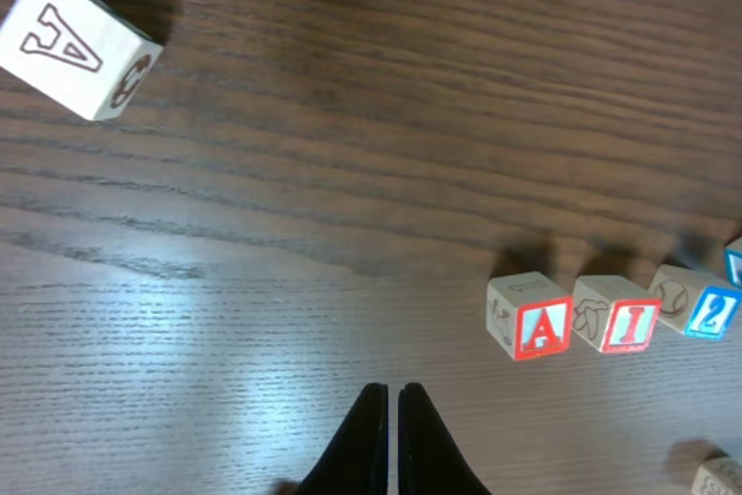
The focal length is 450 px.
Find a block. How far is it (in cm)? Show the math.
Location: (529, 303)
Edges: (529, 273), (529, 358)
Apparent span = 358 - 273 = 85 px
True span: about 4.2 cm
Distance = focal length * true span / apparent span = 450 * 4.2 / 85 = 22.2 cm
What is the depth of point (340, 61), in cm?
17.7
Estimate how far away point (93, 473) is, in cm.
20.9
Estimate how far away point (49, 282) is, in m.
0.176
